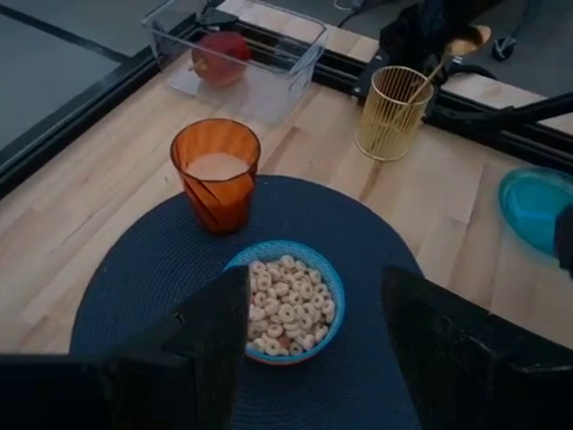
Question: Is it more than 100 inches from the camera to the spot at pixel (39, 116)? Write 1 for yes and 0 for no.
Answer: 0

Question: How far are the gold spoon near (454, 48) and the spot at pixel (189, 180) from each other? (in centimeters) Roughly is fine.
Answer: Somewhere around 38 centimeters.

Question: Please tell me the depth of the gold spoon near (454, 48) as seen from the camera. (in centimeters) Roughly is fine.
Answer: It's about 50 centimeters away.

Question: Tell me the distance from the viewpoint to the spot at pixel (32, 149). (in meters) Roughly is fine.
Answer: Its depth is about 0.50 meters.

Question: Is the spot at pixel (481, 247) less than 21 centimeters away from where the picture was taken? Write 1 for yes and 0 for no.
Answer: 0

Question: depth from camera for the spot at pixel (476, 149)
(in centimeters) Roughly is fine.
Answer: 59 centimeters from the camera.

